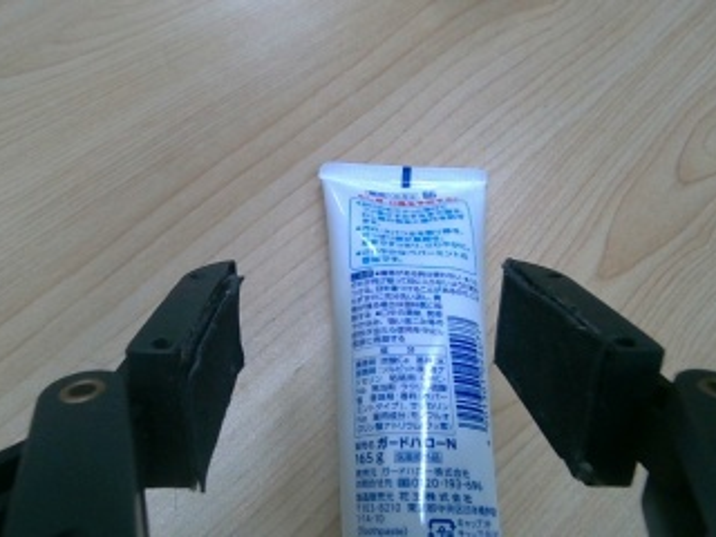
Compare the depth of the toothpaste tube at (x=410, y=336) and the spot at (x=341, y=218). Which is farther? the spot at (x=341, y=218)
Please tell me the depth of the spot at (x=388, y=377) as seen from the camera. 13.2 cm
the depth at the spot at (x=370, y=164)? 19.3 cm
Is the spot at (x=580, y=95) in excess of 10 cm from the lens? yes
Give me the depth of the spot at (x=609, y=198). 19.4 cm
